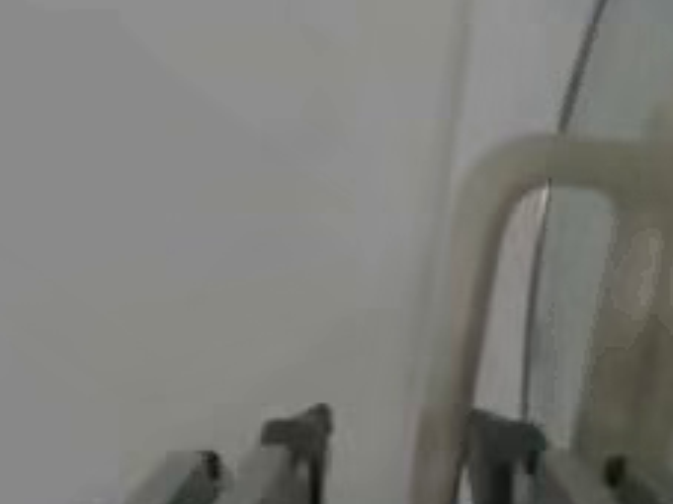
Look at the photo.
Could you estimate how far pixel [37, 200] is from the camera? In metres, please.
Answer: around 0.493 metres
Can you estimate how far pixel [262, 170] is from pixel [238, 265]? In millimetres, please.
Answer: around 52 millimetres
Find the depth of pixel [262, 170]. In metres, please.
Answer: around 0.495 metres
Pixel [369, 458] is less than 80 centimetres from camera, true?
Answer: yep
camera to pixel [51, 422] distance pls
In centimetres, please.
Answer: around 52.9 centimetres
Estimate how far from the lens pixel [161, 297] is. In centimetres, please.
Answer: around 51.2 centimetres
